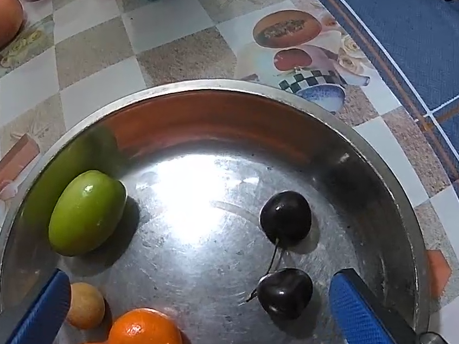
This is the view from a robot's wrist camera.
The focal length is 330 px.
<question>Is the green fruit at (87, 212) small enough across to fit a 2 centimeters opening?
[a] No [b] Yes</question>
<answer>[a] No</answer>
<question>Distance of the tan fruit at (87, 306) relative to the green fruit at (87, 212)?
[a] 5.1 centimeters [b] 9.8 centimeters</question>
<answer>[a] 5.1 centimeters</answer>
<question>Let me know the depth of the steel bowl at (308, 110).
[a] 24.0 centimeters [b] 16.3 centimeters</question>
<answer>[b] 16.3 centimeters</answer>
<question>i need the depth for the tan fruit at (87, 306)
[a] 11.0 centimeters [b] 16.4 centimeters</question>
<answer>[b] 16.4 centimeters</answer>
